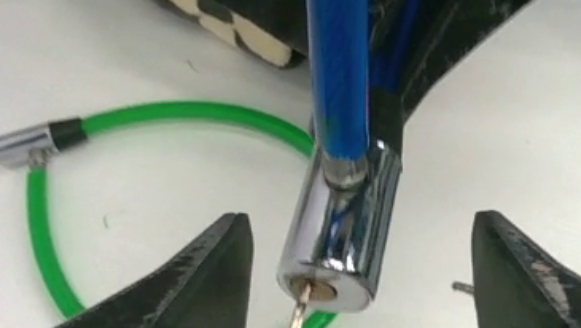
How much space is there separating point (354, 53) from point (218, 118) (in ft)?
1.216

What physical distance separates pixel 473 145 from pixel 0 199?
321mm

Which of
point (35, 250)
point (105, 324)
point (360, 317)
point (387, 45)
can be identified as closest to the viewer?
point (105, 324)

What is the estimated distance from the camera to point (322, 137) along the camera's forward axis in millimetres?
152

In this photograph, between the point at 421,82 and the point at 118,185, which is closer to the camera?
the point at 421,82

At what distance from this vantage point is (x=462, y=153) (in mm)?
467

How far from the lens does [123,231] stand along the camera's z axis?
1.512 ft

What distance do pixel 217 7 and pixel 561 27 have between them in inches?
10.44

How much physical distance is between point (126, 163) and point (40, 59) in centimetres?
12.6

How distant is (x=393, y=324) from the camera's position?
1.345ft

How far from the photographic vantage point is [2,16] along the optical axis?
0.577 metres

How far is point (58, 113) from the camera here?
1.699 ft

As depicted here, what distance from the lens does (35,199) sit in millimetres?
466

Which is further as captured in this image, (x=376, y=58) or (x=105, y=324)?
(x=376, y=58)

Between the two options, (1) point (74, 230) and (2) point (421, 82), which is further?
(1) point (74, 230)

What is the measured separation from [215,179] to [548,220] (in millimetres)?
223

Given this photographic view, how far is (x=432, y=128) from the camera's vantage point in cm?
48.0

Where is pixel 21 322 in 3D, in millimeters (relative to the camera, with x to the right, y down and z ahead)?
(-159, 94, 435)

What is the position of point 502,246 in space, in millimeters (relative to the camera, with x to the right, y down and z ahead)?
(37, 14, 117)

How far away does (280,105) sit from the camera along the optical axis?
0.503 m

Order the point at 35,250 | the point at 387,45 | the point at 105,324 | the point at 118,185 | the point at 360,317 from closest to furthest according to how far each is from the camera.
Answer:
1. the point at 105,324
2. the point at 387,45
3. the point at 360,317
4. the point at 35,250
5. the point at 118,185

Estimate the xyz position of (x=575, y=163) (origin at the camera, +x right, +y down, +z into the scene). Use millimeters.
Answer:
(196, 0, 454)

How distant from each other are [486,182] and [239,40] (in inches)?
8.15
